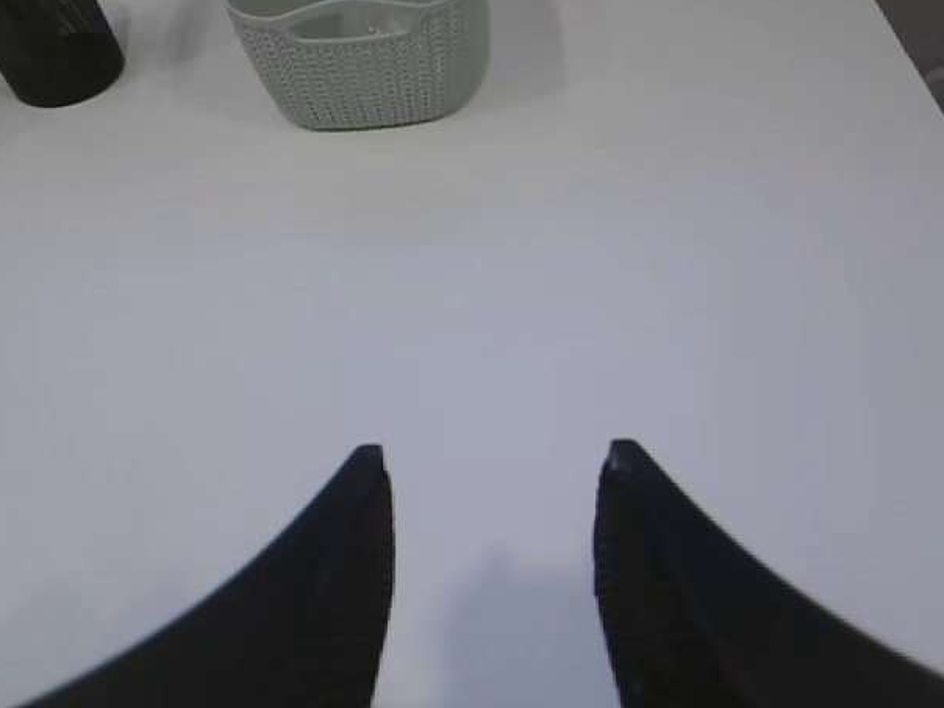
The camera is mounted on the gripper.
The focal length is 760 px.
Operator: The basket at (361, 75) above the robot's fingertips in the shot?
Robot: Yes.
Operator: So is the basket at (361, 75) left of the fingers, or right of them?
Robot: From what I can see, left.
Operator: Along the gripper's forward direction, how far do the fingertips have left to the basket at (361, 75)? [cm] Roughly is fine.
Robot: Approx. 38 cm.
